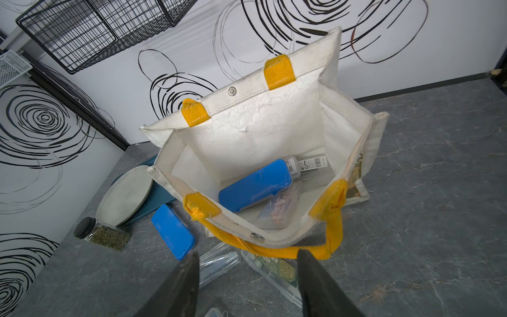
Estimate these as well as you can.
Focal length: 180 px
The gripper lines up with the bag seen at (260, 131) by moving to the right.
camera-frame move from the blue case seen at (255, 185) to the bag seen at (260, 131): 0.007 metres to the right, 0.090 metres up and 0.035 metres back
